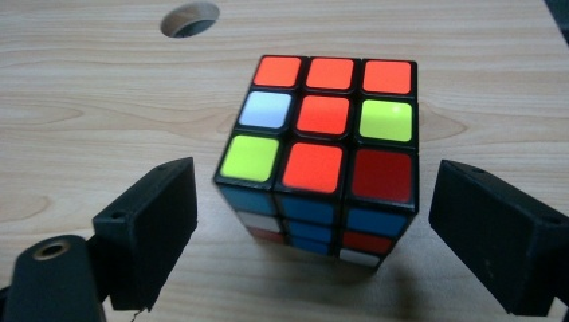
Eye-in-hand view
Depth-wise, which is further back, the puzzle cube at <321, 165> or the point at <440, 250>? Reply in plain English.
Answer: As for the puzzle cube at <321, 165> and the point at <440, 250>, the farther away is the point at <440, 250>.
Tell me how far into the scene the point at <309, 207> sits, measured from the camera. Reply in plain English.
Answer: The camera sees the point at <309, 207> at a depth of 0.087 metres.
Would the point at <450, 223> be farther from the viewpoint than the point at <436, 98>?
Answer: No.
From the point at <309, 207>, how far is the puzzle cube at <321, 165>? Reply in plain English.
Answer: From the point at <309, 207> to the puzzle cube at <321, 165> it is 0.013 metres.
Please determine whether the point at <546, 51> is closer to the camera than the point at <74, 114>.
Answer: Yes.
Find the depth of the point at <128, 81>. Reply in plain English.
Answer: The point at <128, 81> appears at a camera distance of 0.205 metres.
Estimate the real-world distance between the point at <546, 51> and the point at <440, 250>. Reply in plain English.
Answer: The segment joining the point at <546, 51> and the point at <440, 250> has a length of 0.141 metres.
